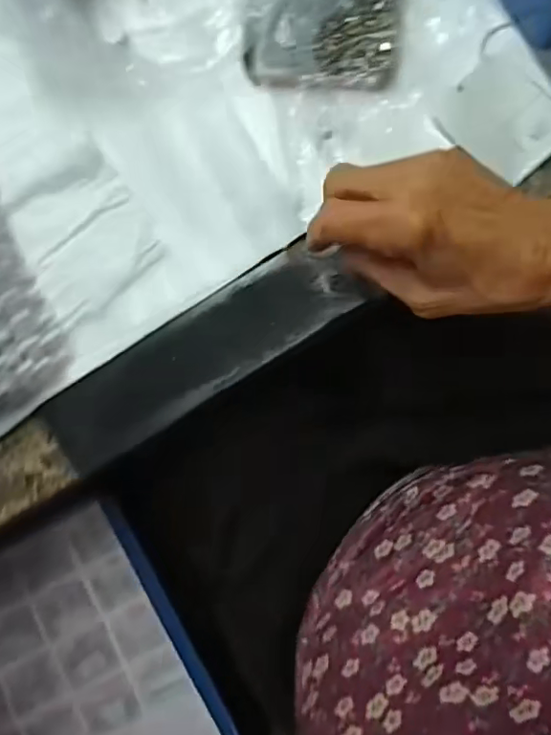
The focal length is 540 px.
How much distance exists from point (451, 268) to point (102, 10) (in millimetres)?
298

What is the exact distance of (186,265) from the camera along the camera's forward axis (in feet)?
1.117

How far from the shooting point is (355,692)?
0.299 meters

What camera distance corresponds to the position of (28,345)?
33.0 centimetres

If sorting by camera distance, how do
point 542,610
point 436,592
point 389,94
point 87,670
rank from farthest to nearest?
1. point 87,670
2. point 389,94
3. point 436,592
4. point 542,610

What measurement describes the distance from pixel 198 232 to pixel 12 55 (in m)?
0.167

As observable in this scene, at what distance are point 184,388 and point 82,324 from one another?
0.258 ft

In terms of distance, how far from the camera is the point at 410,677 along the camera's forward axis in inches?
11.14

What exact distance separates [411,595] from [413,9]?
1.160 feet

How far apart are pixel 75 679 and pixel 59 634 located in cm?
4.4

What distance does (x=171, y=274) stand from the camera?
34.2 centimetres

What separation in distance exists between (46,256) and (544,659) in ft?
1.163

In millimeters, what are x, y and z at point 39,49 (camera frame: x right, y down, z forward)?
(-151, -204, 338)

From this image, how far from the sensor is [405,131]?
333mm

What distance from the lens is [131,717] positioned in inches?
21.47

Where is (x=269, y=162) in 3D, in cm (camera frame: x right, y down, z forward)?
(-0.4, -13.1, 33.8)

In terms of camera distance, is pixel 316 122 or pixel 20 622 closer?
pixel 316 122

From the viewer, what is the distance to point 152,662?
0.537 meters

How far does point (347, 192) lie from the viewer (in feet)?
0.797

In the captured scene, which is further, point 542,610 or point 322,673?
point 322,673

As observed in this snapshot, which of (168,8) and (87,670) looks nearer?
(168,8)

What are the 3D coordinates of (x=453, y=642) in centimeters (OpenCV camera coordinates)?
(9.0, 13.9, 28.1)

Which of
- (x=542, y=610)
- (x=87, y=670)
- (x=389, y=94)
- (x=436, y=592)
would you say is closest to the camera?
(x=542, y=610)
